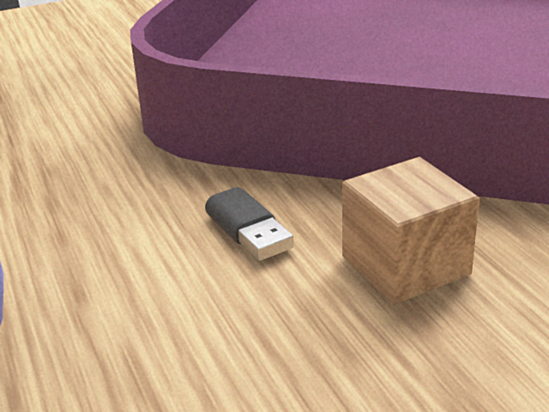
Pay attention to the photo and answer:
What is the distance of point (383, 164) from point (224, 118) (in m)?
0.056

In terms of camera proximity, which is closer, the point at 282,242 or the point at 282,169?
the point at 282,242

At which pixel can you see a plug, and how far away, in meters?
[249,223], 0.247 meters

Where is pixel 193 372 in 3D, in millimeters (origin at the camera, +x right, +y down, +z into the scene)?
(-20, 41, 205)

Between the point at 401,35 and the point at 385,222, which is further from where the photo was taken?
the point at 401,35

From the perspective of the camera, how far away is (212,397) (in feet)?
0.647

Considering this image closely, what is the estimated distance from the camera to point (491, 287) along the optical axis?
228mm

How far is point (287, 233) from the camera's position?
0.799 ft

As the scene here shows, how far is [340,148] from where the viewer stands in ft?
0.898

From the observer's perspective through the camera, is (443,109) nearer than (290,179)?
Yes

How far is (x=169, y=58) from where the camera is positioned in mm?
282

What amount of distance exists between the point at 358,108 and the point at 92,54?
170mm

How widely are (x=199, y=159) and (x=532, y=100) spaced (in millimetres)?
115

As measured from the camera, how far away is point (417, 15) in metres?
0.404

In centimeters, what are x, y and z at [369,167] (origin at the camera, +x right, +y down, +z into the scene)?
(3.1, -1.3, 27.4)

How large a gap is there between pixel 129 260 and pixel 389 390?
3.55 inches

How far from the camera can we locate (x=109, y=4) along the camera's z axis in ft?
1.465

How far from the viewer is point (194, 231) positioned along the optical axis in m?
0.258
